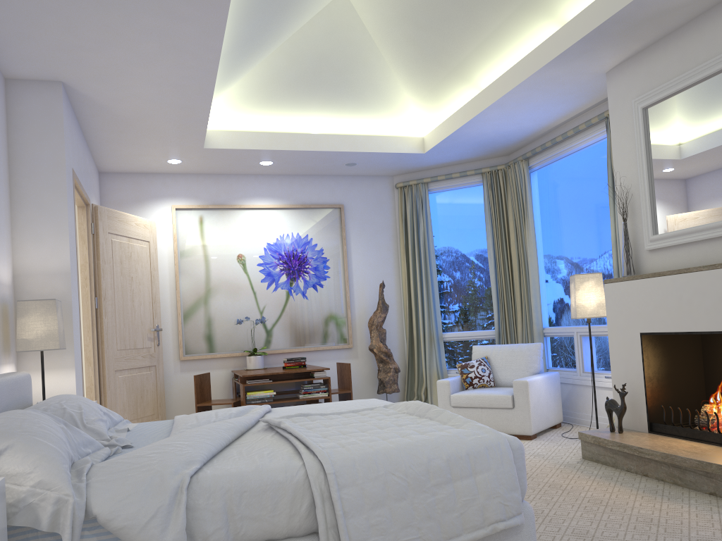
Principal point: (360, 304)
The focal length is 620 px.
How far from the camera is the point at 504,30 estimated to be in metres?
4.19

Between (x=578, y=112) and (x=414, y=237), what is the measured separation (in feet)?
6.71

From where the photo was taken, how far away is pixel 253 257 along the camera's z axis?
20.0ft

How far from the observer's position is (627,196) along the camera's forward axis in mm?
3925

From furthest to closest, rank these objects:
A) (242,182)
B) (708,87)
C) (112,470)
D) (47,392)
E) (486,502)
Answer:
(242,182)
(47,392)
(708,87)
(486,502)
(112,470)

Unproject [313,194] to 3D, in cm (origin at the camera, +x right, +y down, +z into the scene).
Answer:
(-48, -110, 631)

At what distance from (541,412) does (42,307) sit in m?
3.52

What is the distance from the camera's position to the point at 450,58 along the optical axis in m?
4.73

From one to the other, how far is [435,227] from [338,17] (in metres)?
2.38

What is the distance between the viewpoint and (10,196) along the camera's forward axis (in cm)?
360

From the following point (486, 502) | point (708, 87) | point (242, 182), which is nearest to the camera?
point (486, 502)

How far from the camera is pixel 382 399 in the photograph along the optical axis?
6.40 meters

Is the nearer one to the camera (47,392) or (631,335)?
(47,392)

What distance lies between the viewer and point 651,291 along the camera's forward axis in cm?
370

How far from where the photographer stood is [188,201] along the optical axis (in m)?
5.94

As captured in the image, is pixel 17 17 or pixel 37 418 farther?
pixel 17 17

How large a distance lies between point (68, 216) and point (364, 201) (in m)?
3.33

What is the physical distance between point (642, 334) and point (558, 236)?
1859 millimetres

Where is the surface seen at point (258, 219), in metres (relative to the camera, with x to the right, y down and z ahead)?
(-1.01, -0.83, 6.12)

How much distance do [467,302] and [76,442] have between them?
4.68 m

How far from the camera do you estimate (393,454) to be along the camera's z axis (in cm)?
201

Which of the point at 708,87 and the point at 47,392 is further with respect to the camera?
the point at 47,392

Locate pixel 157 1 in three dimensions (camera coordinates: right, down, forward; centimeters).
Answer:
(-95, -141, 291)
